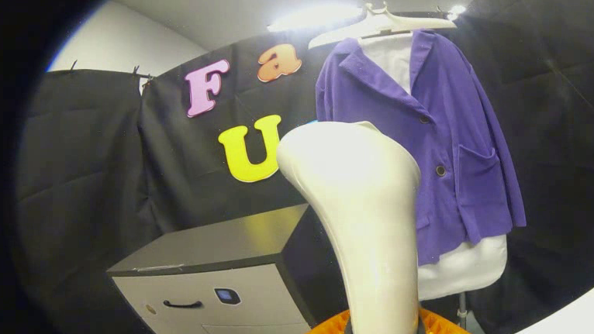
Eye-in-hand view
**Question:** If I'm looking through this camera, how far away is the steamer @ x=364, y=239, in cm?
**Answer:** 11.2

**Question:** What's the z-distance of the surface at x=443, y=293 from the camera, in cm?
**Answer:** 45.7

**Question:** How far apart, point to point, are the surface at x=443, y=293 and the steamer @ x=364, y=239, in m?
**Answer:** 0.551

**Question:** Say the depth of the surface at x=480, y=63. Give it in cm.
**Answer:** 99.2

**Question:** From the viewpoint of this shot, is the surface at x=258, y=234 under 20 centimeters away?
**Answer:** No.

